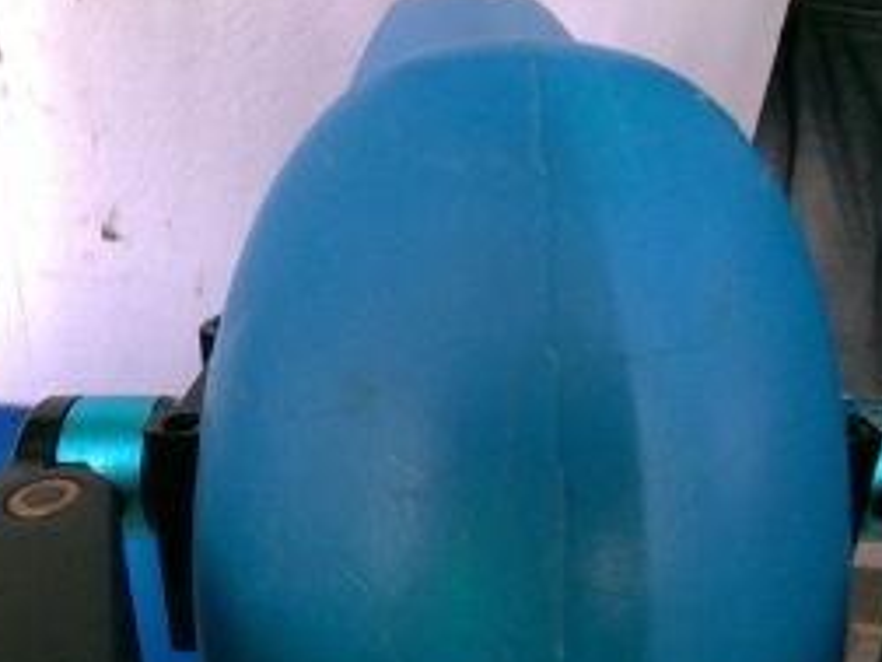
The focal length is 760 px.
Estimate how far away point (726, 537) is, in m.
0.063
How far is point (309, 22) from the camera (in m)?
0.278
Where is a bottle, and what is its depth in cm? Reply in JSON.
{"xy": [516, 411], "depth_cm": 6.4}
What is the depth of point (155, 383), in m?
0.334
